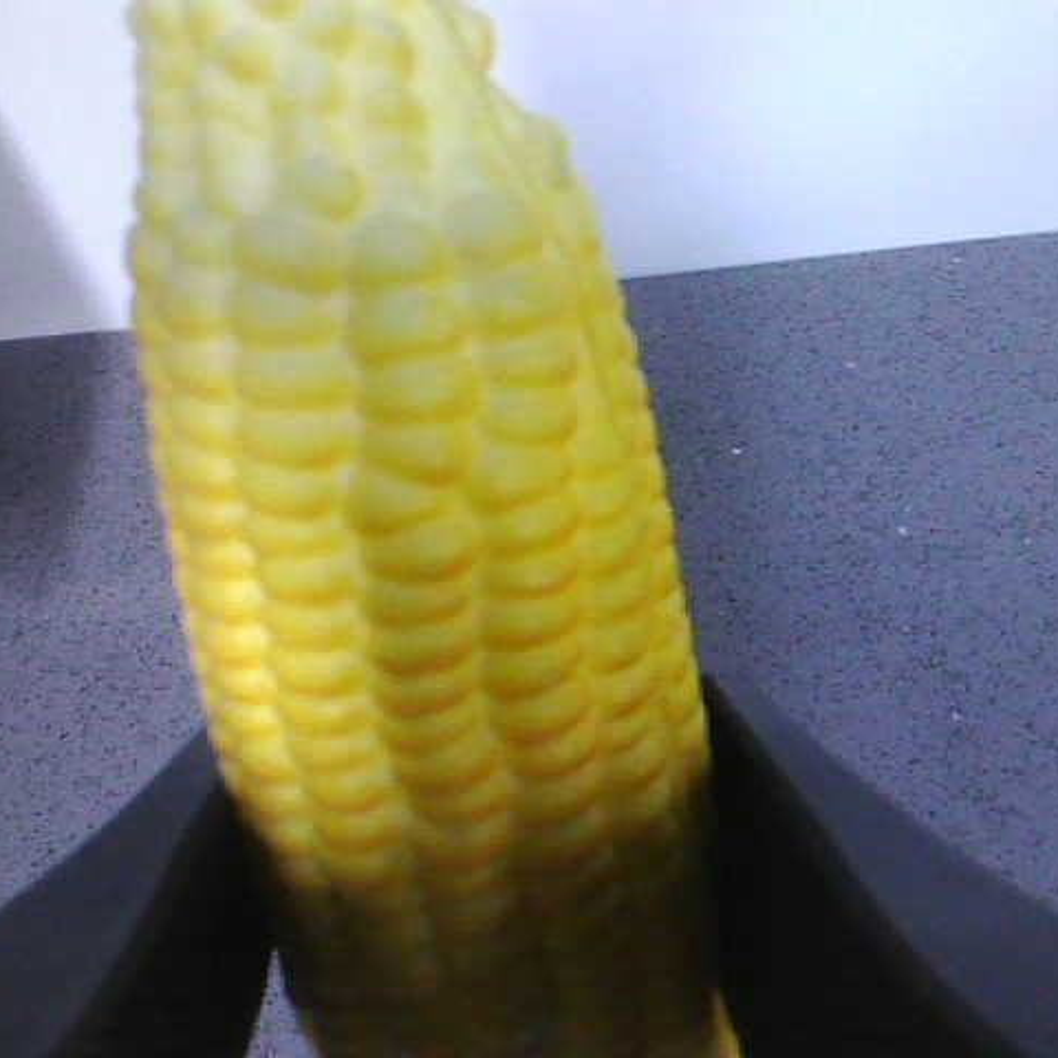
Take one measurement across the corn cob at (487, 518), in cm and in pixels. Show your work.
Actual span: about 4.2 cm
Edge pixels: (176, 569), (662, 491)
Apparent span = sqrt((662 - 176)^2 + (569 - 491)^2) = 492 px
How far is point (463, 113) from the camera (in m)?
0.08
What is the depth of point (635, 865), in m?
0.09
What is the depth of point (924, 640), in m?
0.43
